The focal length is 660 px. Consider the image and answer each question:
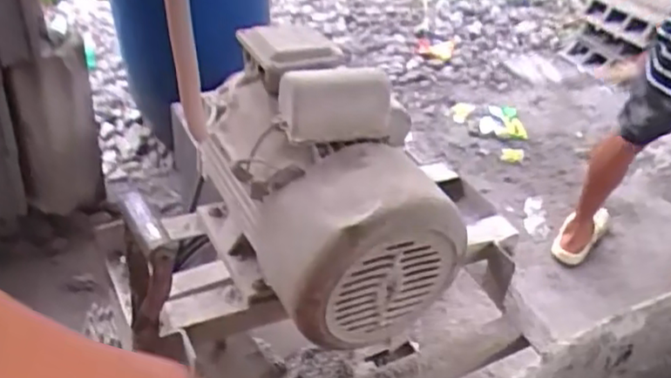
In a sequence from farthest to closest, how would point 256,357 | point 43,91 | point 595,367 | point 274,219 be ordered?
point 43,91
point 256,357
point 274,219
point 595,367

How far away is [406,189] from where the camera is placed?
78.3 centimetres

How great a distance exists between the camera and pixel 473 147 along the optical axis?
2518mm

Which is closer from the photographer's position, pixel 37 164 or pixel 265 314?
pixel 265 314

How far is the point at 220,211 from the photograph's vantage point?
1083 mm

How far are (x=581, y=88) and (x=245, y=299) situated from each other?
207.3cm

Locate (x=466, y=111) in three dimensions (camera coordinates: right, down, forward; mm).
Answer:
(510, -300, 2573)

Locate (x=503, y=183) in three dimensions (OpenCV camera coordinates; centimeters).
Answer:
(60.1, -2.0, 237.3)

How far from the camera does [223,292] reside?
3.182ft

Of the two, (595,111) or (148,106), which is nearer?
(148,106)

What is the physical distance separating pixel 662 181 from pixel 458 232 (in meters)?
1.925

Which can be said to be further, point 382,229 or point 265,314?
point 265,314

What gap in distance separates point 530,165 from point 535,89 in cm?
38.4

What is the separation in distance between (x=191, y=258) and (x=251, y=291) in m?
0.417

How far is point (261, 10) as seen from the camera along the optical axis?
196.7 centimetres

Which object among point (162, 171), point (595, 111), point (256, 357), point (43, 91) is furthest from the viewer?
point (595, 111)

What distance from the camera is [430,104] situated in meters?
2.693

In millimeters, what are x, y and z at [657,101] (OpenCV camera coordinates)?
(729, -198, 1498)

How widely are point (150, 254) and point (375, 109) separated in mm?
333

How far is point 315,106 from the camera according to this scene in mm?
849

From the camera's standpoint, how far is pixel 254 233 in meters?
0.896

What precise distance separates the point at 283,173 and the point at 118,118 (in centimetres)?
202.5

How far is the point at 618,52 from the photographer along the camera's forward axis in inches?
106.50
